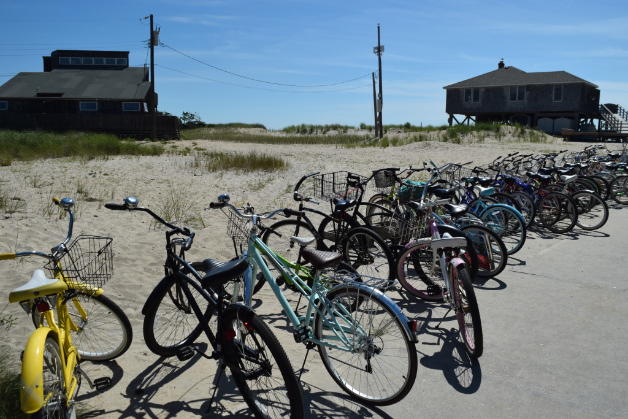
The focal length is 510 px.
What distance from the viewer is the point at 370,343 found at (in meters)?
3.41

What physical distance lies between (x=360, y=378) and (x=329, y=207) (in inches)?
278

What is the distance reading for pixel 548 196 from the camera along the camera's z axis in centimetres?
909

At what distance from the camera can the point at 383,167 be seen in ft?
56.7

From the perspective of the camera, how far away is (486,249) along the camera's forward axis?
6172mm

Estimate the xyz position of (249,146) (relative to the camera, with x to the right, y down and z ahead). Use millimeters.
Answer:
(-3523, -3472, 28281)

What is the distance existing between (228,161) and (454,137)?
19043mm

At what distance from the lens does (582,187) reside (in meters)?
11.1

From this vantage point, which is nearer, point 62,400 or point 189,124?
point 62,400

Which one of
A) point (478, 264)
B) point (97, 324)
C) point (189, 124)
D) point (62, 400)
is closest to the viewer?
point (62, 400)

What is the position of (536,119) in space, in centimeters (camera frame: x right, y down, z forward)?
(1866, -755, 4306)

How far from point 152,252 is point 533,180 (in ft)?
24.0

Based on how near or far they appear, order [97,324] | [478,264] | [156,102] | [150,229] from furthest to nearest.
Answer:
[156,102], [150,229], [478,264], [97,324]

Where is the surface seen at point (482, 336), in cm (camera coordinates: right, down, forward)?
(137, 103, 418)

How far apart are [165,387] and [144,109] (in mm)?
36428

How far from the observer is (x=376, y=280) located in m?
4.03

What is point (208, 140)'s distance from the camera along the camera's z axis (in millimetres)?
34344

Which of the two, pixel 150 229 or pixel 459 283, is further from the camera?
pixel 150 229

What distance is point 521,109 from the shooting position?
140 ft

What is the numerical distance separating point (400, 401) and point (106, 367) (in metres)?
2.35

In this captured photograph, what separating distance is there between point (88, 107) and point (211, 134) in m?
9.37

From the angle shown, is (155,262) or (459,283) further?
(155,262)

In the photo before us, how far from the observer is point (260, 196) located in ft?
37.4
